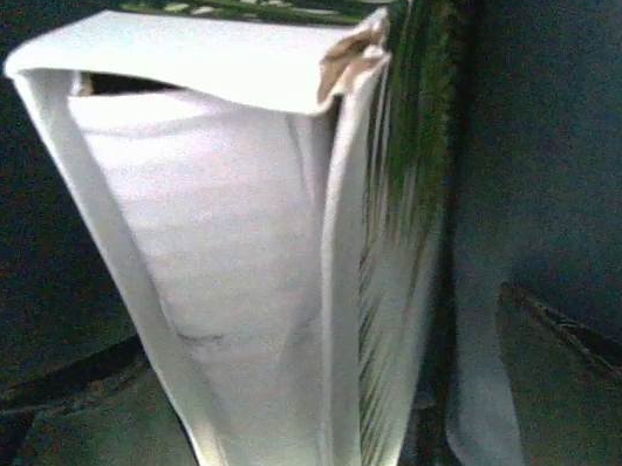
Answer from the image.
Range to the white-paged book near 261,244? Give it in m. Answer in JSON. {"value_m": 0.072}
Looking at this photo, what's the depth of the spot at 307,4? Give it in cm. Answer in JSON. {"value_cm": 7.2}
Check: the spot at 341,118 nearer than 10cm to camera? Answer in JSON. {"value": true}
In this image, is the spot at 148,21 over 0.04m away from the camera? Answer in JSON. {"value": true}
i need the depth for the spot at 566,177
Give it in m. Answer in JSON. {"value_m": 0.117}
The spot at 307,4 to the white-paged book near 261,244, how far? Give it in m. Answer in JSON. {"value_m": 0.035}
